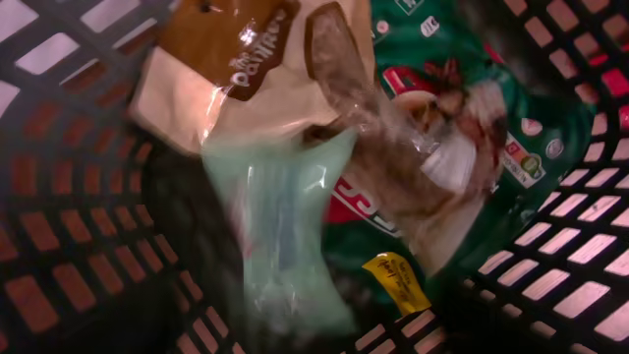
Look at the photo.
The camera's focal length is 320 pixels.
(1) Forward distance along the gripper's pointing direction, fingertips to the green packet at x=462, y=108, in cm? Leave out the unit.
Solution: 12.6
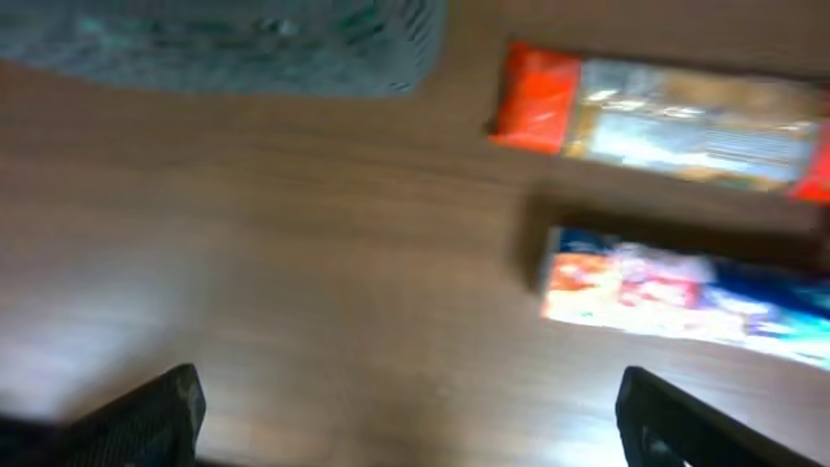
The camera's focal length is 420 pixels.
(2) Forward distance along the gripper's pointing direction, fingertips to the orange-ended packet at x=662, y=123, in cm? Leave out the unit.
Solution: 27.3
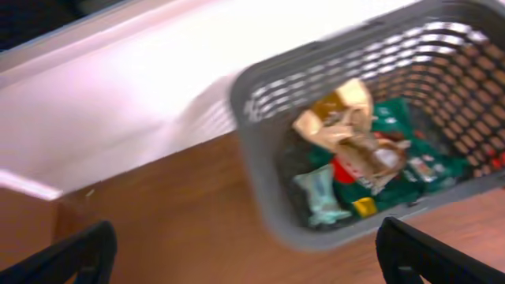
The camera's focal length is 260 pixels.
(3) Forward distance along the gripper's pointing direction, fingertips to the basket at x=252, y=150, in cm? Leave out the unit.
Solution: 25.0
